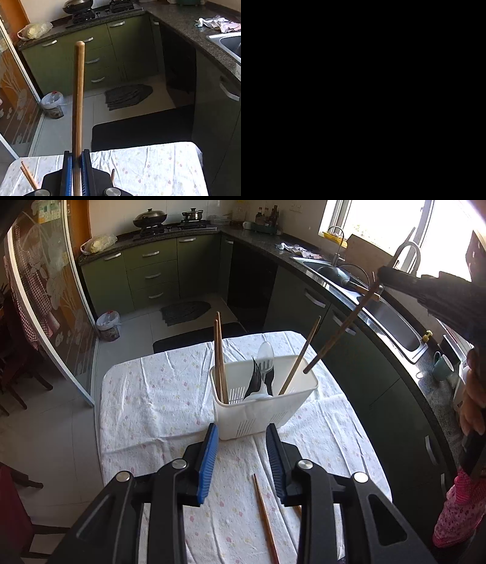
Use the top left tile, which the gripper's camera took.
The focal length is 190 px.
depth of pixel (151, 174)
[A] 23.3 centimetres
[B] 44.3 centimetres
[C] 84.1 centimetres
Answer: [B] 44.3 centimetres
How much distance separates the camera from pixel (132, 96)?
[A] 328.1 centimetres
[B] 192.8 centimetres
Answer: [B] 192.8 centimetres
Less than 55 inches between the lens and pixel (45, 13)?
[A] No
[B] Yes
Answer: [A] No
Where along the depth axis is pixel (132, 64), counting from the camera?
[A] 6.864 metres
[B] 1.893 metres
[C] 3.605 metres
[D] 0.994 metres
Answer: [B] 1.893 metres
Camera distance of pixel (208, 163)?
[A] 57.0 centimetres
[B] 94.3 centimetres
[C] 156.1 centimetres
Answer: [B] 94.3 centimetres
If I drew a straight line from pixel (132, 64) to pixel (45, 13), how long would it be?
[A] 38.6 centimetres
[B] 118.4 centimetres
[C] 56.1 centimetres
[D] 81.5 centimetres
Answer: [B] 118.4 centimetres
